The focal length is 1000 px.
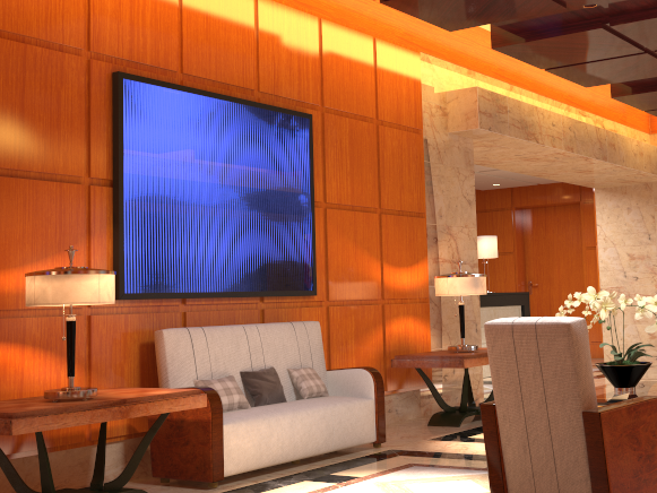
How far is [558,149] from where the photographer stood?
11293mm

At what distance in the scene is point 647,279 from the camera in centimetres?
1489

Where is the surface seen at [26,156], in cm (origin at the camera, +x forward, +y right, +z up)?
(596, -175, 53)

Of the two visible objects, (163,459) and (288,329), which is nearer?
(163,459)

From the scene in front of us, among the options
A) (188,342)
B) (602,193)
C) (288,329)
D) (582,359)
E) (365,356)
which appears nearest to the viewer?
(582,359)

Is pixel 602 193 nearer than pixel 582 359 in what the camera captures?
No

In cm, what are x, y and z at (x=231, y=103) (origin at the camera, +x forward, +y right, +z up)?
(730, -70, 104)

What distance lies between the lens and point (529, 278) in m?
17.9

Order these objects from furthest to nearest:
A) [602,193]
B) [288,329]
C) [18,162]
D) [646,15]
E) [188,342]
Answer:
1. [602,193]
2. [646,15]
3. [288,329]
4. [188,342]
5. [18,162]

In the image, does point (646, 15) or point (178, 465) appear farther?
point (646, 15)

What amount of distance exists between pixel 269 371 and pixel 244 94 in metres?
2.07

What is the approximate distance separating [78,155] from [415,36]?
4315 millimetres

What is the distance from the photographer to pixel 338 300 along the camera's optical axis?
27.2ft

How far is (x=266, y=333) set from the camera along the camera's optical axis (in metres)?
7.15

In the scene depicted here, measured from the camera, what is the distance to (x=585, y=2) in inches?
293

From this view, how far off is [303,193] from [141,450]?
9.41ft

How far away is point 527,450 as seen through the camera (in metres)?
4.47

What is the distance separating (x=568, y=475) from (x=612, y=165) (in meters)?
9.14

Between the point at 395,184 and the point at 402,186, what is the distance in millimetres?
113

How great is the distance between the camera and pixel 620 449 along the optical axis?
4141 mm

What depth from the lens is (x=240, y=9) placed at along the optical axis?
7.51 metres

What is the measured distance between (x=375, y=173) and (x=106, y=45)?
3.05 meters

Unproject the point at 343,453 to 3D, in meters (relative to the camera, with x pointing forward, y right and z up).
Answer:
(7.19, 0.11, -1.47)
